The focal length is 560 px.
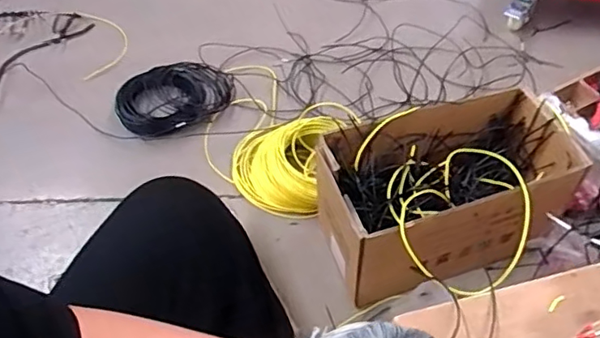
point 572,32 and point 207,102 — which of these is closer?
point 207,102

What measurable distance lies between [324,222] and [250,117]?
366 mm

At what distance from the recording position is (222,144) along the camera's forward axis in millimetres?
1195

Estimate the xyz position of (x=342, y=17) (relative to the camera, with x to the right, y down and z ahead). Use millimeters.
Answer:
(119, -425, 1560)

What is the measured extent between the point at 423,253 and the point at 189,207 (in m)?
0.446

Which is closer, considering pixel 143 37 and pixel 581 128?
pixel 581 128

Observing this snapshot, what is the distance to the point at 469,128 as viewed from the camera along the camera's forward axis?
3.304 ft

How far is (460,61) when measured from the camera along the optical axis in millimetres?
1383

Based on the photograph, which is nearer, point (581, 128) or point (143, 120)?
point (581, 128)

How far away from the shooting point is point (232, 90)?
1.306 m

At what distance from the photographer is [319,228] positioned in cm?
108.9

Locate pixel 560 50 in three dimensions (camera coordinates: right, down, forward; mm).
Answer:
(679, -309, 1452)

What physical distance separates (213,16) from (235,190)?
64.4cm

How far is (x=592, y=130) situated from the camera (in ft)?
3.609

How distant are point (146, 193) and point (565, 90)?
98.2 centimetres

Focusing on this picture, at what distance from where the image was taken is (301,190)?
1.064 metres

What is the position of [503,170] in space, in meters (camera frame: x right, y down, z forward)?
(0.367, 0.003, 1.009)

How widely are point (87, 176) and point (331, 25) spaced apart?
2.545 feet

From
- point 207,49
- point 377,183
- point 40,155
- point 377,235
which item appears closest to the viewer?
point 377,235

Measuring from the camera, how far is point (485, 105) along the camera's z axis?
0.979m

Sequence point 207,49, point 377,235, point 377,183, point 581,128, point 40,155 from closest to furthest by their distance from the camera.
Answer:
point 377,235 < point 377,183 < point 581,128 < point 40,155 < point 207,49

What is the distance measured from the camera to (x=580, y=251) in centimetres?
91.8

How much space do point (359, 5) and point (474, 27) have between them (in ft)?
1.057
